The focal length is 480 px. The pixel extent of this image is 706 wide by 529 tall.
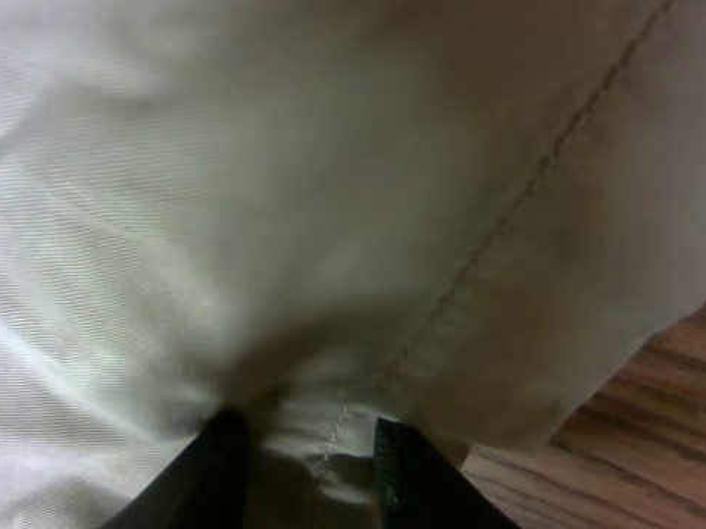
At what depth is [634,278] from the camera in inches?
3.01

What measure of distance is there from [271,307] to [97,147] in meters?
0.04

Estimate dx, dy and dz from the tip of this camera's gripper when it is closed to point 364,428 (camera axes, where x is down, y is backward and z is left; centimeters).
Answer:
(-0.2, -0.1, -1.1)

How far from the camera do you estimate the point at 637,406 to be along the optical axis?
85 mm

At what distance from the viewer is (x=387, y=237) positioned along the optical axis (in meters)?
0.08

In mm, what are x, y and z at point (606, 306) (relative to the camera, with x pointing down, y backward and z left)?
(7, -79, -40)

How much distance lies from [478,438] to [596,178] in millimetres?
51

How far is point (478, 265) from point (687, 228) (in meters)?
0.03

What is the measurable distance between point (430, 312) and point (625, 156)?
3.7 cm

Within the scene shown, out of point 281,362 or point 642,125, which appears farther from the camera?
point 281,362

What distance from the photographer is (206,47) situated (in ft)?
0.24

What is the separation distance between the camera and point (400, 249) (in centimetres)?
8.1

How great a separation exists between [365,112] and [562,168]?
3.0 centimetres

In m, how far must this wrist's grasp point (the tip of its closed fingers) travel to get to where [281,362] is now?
0.02

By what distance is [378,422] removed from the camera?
9.5 cm

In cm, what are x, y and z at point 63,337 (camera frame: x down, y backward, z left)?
(1.7, -10.2, 6.6)

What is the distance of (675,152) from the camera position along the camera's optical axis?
0.07 metres

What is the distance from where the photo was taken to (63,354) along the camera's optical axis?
10.4cm

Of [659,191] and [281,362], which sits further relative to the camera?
[281,362]

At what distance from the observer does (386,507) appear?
89 millimetres

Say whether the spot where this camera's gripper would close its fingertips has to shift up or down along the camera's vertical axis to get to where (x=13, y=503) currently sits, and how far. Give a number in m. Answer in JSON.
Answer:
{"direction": "down", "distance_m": 0.036}

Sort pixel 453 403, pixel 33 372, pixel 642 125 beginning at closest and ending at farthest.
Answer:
1. pixel 642 125
2. pixel 453 403
3. pixel 33 372

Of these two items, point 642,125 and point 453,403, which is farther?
point 453,403

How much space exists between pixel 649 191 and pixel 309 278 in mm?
53

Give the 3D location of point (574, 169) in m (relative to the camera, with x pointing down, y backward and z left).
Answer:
(-0.014, -0.072, -0.032)

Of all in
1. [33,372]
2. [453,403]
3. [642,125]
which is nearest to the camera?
[642,125]

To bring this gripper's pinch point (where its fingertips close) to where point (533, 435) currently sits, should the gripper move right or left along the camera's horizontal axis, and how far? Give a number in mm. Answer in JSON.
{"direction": "right", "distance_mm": 42}
